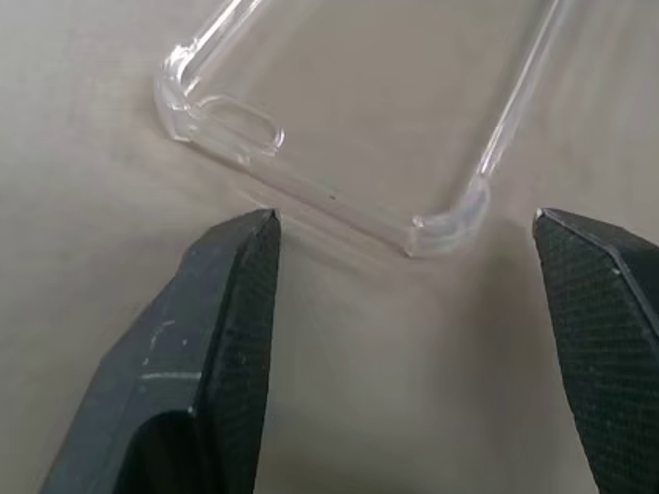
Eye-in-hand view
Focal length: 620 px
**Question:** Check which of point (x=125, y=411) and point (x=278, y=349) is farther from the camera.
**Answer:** point (x=278, y=349)

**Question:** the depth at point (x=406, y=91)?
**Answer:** 5 inches

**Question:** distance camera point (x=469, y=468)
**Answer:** 4 inches

